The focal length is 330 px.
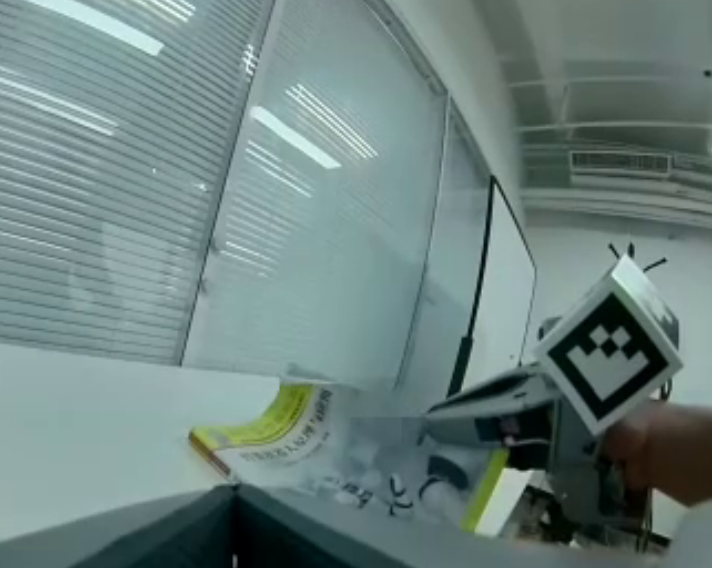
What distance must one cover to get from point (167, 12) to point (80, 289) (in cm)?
63.1

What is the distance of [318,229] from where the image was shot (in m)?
0.97

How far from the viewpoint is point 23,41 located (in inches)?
12.65

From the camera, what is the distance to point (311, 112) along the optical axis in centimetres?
91.6

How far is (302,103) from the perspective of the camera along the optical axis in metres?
0.89

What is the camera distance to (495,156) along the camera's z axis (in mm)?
2437

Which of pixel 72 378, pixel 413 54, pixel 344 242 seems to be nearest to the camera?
pixel 72 378

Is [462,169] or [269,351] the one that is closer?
[269,351]

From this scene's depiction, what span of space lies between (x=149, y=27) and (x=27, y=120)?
1.092 ft

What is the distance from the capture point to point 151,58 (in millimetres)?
532

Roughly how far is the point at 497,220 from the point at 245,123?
0.94 m

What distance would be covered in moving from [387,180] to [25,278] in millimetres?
1159

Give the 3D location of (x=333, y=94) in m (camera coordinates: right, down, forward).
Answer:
(-0.037, -0.582, 0.995)

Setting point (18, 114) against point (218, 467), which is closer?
point (218, 467)

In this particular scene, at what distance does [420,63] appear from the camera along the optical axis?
4.883 feet

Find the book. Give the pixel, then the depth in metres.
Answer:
[282,424], 0.365 metres

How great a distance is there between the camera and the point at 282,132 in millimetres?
830

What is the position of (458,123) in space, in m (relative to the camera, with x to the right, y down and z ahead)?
(0.595, -0.871, 1.871)
